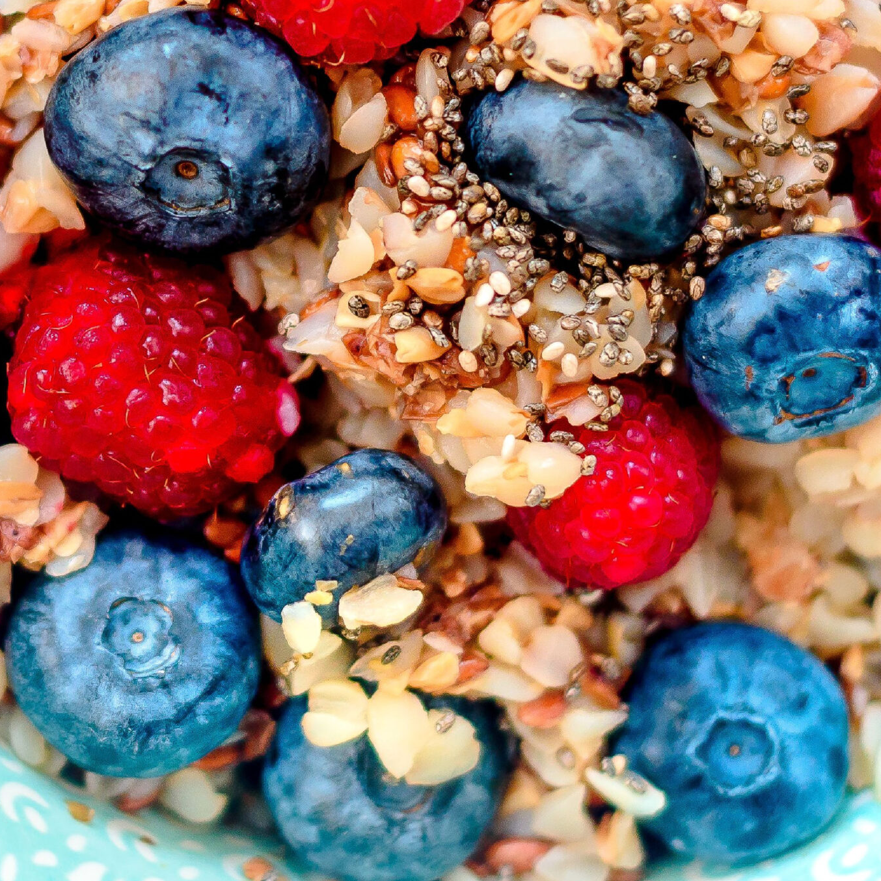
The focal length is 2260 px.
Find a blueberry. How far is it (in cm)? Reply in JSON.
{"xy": [189, 131], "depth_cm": 13.9}
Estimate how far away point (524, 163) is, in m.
0.141
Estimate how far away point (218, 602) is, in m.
0.149
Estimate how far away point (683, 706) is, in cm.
15.2
